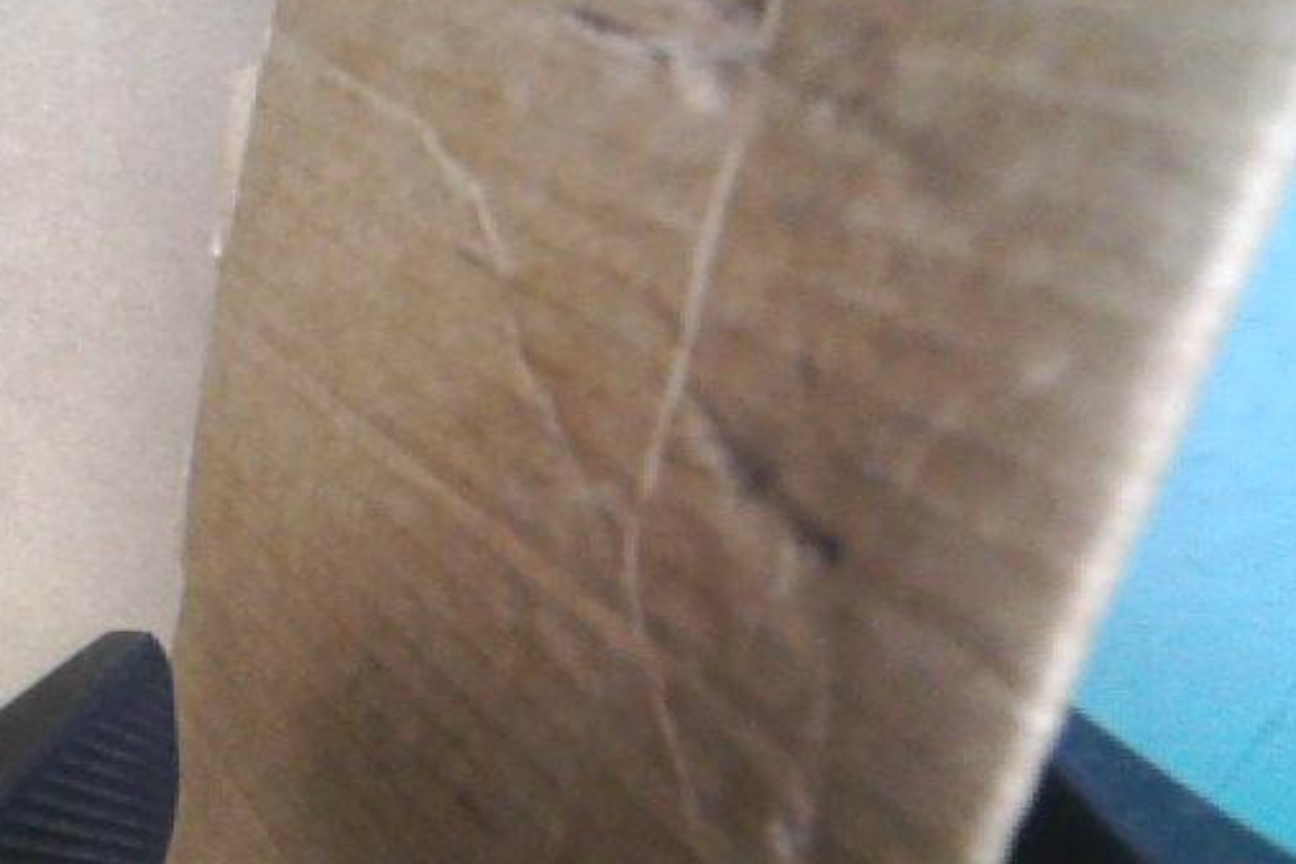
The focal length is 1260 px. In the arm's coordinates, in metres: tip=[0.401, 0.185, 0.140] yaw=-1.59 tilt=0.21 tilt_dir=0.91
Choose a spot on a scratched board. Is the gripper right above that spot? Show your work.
Scratched board: pixel (688, 430)
Spot straight below the gripper: (545, 727)
Error right in the picture ≈ 0.012 m
Error up in the picture ≈ 0.038 m
Picture right, in the arm's axes = (cos(yaw), sin(yaw)) = (cos(-1.59), sin(-1.59)) = (-0.019, -1.000)
Picture up, in the arm's axes = (-sin(yaw), cos(yaw)) = (1.000, -0.019)
Move = error right × picture right + error up × picture up = 0.012 × (-0.019, -1.000) + 0.038 × (1.000, -0.019) = (0.038, -0.013) m
Goal = tip + move = (0.401, 0.185) + (0.038, -0.013) = (0.439, 0.172) m
Length of the move = √(0.038² + (-0.013)²) = 0.040 m
Lined up (within 0.02 m)? 0.040 ≥ 0.02, so no
